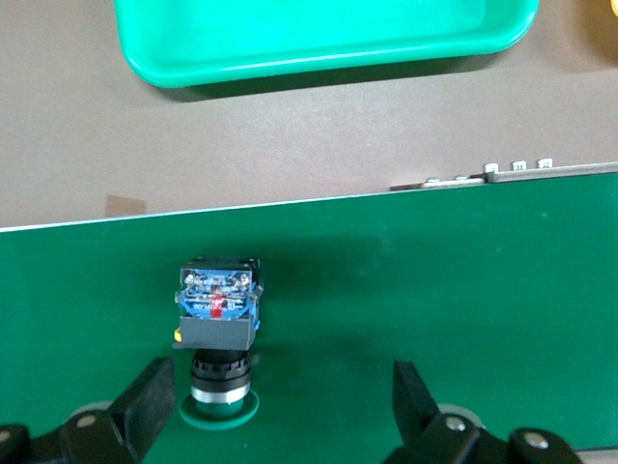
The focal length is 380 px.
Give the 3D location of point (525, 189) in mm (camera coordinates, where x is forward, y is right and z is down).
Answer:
(187, 108, -22)

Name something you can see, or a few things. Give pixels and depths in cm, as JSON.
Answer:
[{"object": "green tray", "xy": [320, 39], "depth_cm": 24.6}, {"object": "green-capped button", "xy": [219, 333], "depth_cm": 16.8}]

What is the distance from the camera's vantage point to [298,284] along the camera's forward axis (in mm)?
194

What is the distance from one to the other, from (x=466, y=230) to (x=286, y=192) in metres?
0.122

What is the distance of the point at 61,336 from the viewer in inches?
7.87

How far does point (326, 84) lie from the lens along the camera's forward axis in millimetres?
251

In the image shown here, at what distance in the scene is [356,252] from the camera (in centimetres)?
19.2

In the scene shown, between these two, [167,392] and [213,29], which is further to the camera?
[213,29]

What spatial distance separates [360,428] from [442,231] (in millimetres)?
115

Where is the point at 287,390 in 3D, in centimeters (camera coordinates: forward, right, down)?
(20.0, -1.3, 8.4)

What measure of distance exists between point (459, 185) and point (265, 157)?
13.0 cm

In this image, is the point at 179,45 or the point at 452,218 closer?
the point at 452,218

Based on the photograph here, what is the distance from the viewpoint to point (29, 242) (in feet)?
0.639

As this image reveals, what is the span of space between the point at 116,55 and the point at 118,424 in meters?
0.239

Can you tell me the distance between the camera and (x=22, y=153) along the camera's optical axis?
0.855 feet

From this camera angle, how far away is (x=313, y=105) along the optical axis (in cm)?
25.2

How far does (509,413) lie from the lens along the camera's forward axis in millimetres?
201

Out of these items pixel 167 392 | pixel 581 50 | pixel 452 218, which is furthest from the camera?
pixel 581 50
